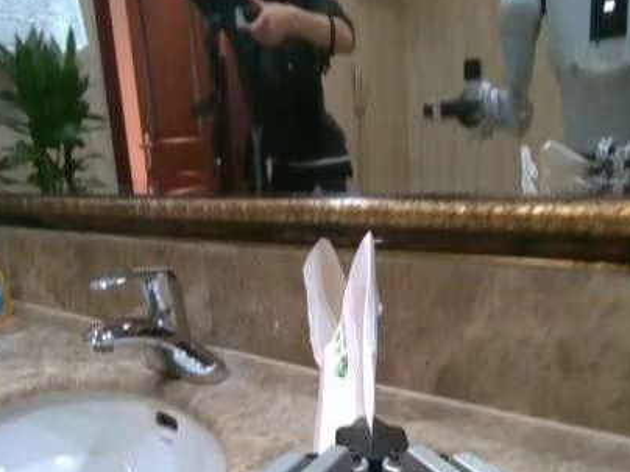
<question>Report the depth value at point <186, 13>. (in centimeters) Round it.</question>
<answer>Point <186, 13> sits about 245 cm away.</answer>
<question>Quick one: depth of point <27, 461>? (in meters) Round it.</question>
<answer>Depth: 0.67 m.</answer>
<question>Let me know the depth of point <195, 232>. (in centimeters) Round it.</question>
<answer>77 cm, roughly.</answer>
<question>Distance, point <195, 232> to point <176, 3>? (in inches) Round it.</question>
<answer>Estimated: 77 in.</answer>
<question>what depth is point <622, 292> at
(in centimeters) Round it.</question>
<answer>Estimated at 45 cm.</answer>
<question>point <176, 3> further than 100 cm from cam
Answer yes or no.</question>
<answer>yes</answer>
